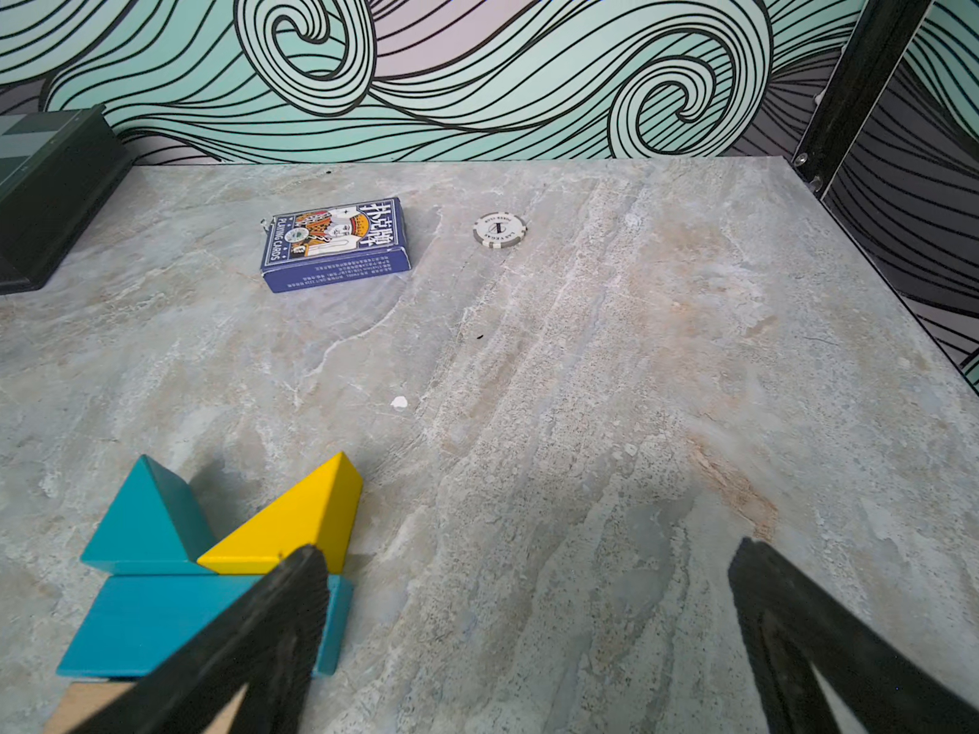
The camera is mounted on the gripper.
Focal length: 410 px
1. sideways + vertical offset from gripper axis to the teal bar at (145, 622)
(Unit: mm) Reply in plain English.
Aligning the claw with the teal bar at (145, 622) in the gripper frame takes 132 mm to the left and 51 mm down.
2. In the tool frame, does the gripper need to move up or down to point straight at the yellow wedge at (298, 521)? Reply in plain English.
For pointing at the yellow wedge at (298, 521), the required vertical shift in gripper coordinates is down.
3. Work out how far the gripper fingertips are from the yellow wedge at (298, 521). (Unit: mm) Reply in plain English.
Measured at the fingertips, my distance to the yellow wedge at (298, 521) is 108 mm.
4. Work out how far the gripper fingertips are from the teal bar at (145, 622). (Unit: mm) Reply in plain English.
Measured at the fingertips, my distance to the teal bar at (145, 622) is 144 mm.
